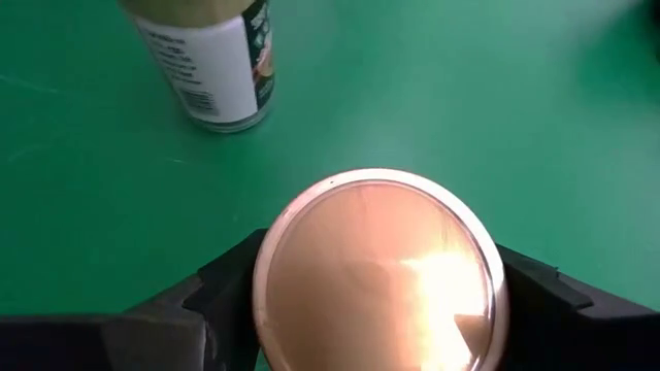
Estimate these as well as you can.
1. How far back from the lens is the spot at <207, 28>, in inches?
around 4.5 inches
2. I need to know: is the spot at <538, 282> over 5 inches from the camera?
nope
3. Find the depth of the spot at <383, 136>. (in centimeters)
around 21.4 centimeters
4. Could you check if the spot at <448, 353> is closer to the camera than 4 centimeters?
nope
